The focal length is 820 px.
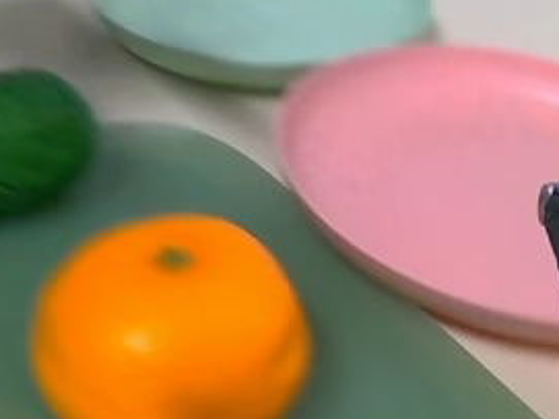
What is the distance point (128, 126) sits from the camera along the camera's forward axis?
37.2cm

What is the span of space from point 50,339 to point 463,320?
5.67 inches

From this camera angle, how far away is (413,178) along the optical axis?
0.360 metres

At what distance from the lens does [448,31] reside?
0.500 meters

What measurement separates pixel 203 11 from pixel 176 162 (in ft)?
0.541

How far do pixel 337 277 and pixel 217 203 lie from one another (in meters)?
0.060

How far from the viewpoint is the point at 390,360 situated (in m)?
0.277

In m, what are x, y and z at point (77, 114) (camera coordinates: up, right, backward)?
(0.036, -0.076, -0.300)

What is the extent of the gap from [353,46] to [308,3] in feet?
0.217

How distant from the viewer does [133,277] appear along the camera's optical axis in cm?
21.5

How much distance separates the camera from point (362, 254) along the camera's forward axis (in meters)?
0.297

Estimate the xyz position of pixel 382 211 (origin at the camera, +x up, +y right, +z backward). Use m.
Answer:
(-0.001, 0.041, -0.337)

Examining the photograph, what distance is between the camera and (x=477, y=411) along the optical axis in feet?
0.868

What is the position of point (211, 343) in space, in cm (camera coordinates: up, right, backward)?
(-3.4, -1.7, -20.6)

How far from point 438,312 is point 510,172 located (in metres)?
0.108

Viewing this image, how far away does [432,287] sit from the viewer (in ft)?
0.929

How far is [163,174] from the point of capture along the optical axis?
1.128 feet
